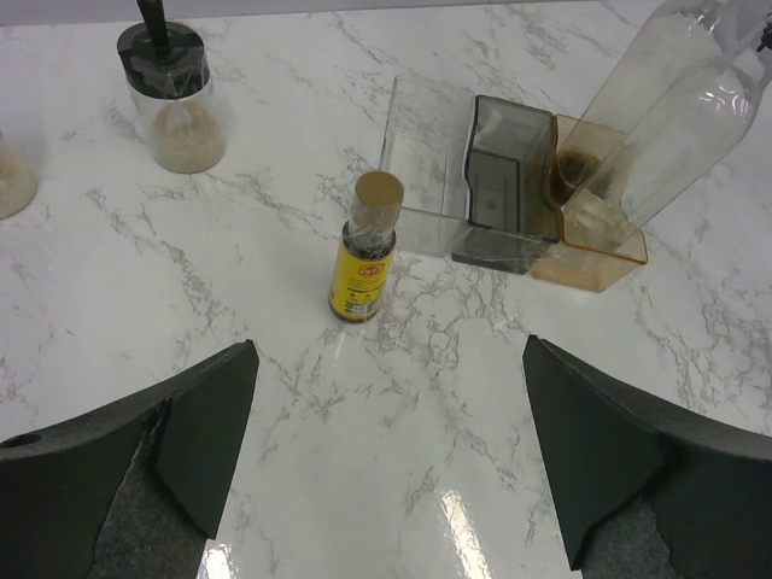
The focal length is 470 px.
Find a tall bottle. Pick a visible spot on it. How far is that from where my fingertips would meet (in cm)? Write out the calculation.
Where the fingertips would meet: at (387, 350), depth ≈ 14.9 cm
Tall bottle: at (703, 115), depth ≈ 30.1 cm
Forward = object depth - fingertip depth = 30.1 - 14.9 = 15.2 cm
Right of the fingertips ≈ 20.2 cm
Down from the fingertips ≈ -13.2 cm
Distance = √(forward² + right² + down²) = √(15.2² + 20.2² + (-13.2)²) = 28.5 cm
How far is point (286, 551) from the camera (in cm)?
31.4
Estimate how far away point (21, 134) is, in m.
0.424
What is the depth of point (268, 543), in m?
0.315
